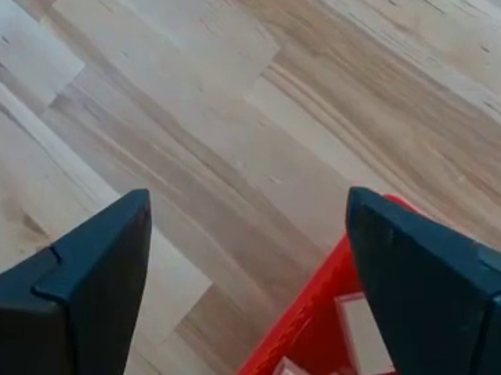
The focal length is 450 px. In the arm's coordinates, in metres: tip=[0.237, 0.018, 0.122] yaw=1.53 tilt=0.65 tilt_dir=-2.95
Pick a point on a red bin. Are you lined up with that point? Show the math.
Red bin: pixel (315, 309)
Spot straight below the gripper: (276, 232)
Offset right in the picture ≈ 0.016 m
Offset up in the picture ≈ -0.034 m
Picture right, in the arm's axes = (cos(yaw), sin(yaw)) = (cos(1.53), sin(1.53)) = (0.041, 0.999)
Picture up, in the arm's axes = (-sin(yaw), cos(yaw)) = (-0.999, 0.041)
Move = offset right * picture right + offset up * picture up = 0.016 * (0.041, 0.999) + (-0.034) * (-0.999, 0.041) = (0.035, 0.015) m
New position = tip + move = (0.237, 0.018) + (0.035, 0.015) = (0.272, 0.033) m
Distance to move = sqrt(0.035^2 + 0.015^2) = 0.038 m
Lined up (within 0.02 m)? 0.038 >= 0.02, so no
